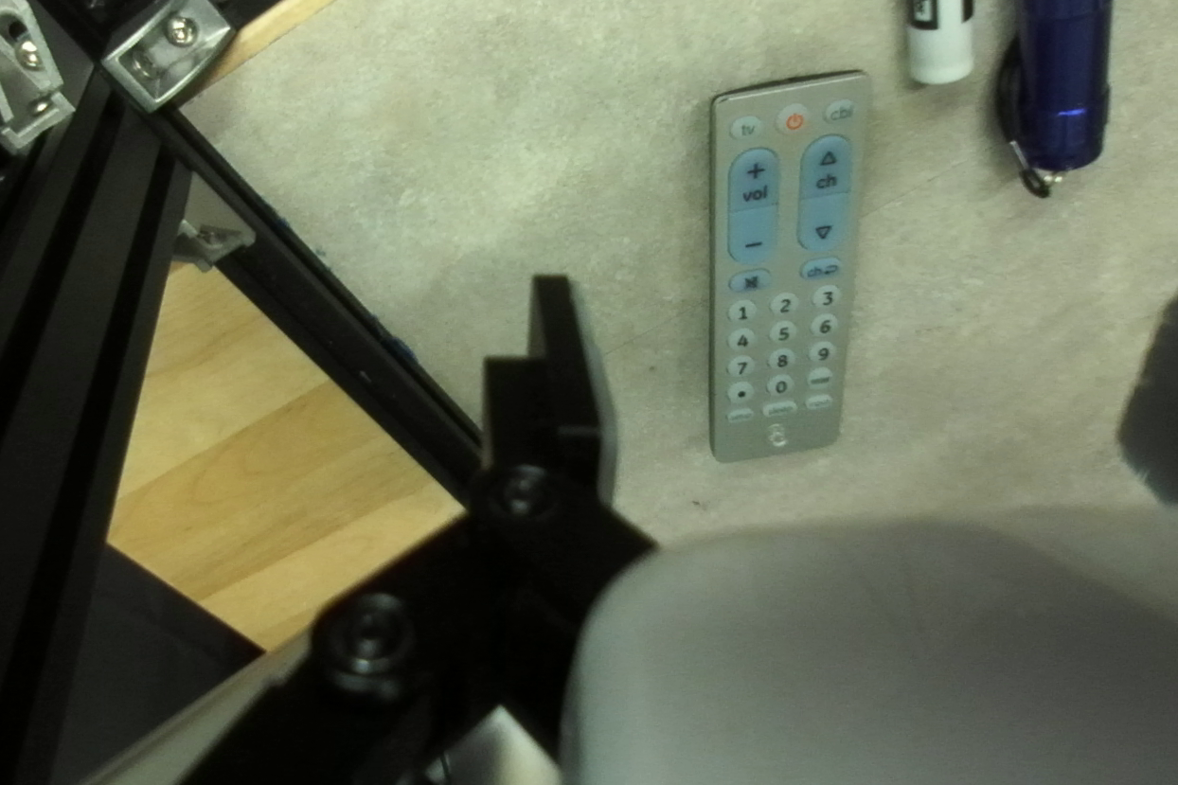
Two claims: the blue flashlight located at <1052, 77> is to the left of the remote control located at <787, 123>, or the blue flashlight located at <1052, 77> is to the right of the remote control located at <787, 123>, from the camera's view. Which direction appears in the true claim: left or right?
right
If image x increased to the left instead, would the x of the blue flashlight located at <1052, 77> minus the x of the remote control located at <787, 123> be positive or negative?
negative
